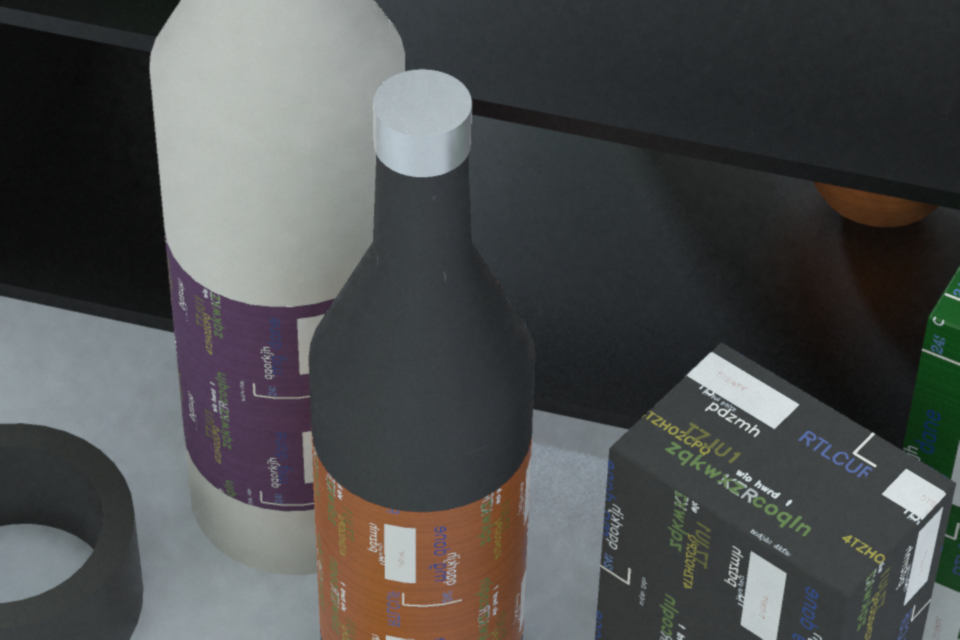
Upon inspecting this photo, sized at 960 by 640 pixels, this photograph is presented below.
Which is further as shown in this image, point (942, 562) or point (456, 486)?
point (942, 562)

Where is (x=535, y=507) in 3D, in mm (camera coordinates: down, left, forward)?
(76, -22, 1137)

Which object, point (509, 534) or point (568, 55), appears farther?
point (568, 55)

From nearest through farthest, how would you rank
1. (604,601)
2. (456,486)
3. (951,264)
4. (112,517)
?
(456,486), (604,601), (112,517), (951,264)

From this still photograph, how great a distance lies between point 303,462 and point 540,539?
0.382 feet

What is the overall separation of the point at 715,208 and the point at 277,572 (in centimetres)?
27.1

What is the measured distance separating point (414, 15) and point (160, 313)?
0.19 meters

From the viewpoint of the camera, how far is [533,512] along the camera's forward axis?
1.14m

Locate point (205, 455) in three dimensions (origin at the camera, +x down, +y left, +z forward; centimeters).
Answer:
(5.2, 10.5, 108.0)

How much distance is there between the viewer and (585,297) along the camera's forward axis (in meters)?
1.21

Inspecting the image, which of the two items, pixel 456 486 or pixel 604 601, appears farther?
pixel 604 601

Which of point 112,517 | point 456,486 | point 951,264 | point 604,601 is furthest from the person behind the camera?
point 951,264

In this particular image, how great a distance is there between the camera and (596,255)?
1222 millimetres

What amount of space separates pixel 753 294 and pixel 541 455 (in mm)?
125

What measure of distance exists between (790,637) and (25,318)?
1.354 ft

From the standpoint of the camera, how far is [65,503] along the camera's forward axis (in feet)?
3.64

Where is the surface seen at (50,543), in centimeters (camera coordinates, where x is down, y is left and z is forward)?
(8.9, 17.1, 112.0)

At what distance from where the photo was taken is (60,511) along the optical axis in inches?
43.93

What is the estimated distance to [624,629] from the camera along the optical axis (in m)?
1.00

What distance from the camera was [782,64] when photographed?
1.07 metres

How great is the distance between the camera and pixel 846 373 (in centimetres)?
117.8

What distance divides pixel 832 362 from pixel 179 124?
1.147 feet

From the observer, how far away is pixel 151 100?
4.215 feet
